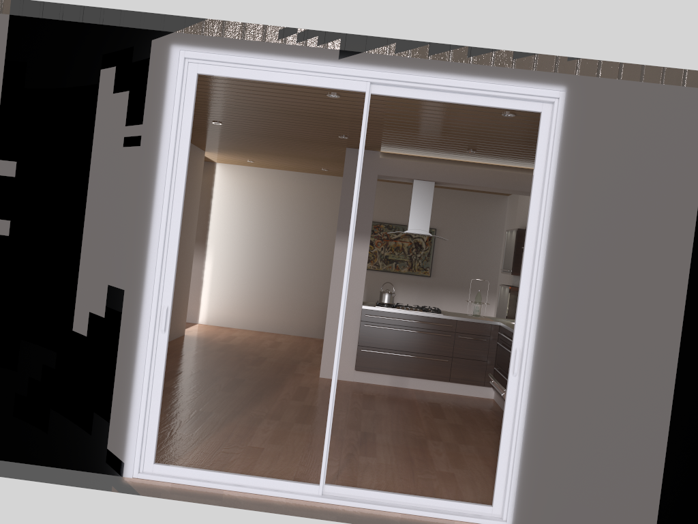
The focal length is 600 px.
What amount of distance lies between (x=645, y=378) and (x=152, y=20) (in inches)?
142

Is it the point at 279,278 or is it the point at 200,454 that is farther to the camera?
the point at 279,278

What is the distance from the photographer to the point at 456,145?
612cm

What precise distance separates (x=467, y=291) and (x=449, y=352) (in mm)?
3131

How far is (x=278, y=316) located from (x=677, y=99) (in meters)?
7.46

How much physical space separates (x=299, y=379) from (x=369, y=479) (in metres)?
2.84

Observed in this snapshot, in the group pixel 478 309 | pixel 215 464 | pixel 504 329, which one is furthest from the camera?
pixel 478 309

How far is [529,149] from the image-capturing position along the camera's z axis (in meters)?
5.85

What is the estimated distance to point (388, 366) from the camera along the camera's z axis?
275 inches

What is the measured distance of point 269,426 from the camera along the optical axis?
197 inches

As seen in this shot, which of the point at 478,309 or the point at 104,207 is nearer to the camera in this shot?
the point at 104,207

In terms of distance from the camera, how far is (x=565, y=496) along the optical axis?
3580 millimetres

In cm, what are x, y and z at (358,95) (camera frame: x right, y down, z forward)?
(7, -126, 460)

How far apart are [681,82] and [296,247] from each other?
713 centimetres

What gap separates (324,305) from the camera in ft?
32.9

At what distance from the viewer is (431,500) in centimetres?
367

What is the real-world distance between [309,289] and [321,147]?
11.1 feet

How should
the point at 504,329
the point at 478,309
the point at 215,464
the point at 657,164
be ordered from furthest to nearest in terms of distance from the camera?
the point at 478,309 → the point at 504,329 → the point at 215,464 → the point at 657,164

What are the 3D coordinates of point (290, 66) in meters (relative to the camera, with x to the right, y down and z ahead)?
(-0.35, -1.16, 3.60)

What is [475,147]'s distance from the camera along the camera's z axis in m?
6.11

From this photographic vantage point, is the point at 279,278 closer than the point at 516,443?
No

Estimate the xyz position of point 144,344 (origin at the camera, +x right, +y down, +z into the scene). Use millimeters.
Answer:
(-1235, 497, 3656)

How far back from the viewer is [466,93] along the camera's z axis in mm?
3614
